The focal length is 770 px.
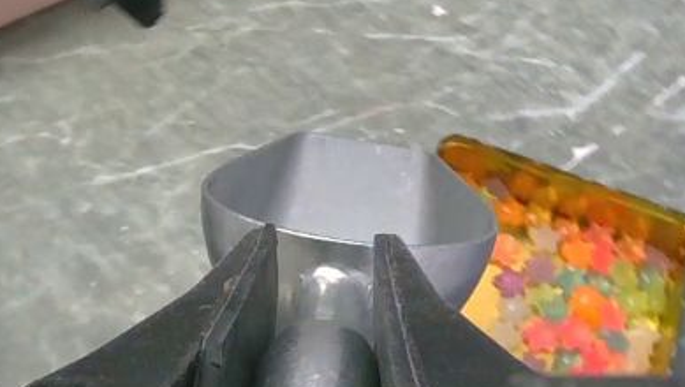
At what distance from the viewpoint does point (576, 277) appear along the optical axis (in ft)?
1.623

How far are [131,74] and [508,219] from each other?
314mm

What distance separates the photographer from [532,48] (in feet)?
2.049

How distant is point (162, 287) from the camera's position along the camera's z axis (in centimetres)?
50.3

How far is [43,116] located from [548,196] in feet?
1.243

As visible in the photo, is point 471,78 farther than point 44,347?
Yes

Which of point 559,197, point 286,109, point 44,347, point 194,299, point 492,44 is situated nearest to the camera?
point 194,299

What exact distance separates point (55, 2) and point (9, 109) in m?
0.114

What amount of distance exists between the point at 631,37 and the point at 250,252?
582mm

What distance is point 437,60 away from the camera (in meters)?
0.616

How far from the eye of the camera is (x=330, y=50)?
0.622 meters

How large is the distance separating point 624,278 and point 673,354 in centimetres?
6.2

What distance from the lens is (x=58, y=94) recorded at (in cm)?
59.5

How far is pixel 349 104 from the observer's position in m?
0.590

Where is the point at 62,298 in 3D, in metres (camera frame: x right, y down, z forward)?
(-0.181, 0.067, 0.499)

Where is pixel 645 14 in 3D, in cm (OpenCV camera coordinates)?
(26.1, -15.4, 64.7)

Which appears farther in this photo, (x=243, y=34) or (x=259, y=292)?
(x=243, y=34)

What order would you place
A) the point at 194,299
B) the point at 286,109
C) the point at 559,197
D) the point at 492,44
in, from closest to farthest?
the point at 194,299, the point at 559,197, the point at 286,109, the point at 492,44

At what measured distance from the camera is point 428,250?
175 mm

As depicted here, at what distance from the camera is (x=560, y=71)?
0.609 metres

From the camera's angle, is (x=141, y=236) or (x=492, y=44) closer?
(x=141, y=236)

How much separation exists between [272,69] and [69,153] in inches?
6.58

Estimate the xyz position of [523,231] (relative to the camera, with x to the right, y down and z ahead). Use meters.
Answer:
(0.123, 0.025, 0.519)
